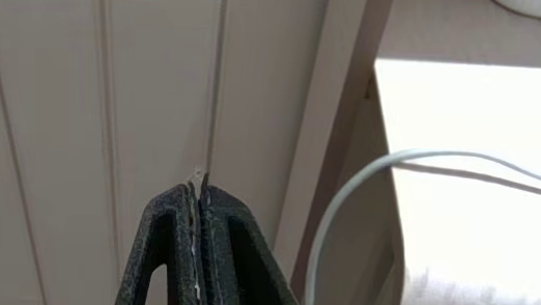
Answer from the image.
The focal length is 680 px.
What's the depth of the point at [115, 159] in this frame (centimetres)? Around 75 centimetres
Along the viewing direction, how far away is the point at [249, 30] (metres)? Around 0.66 metres
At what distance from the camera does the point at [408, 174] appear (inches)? Around 16 inches
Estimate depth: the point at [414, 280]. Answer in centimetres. Around 37 centimetres
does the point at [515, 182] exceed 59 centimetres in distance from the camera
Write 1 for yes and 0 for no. 0
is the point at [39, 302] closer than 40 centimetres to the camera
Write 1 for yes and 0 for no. 0
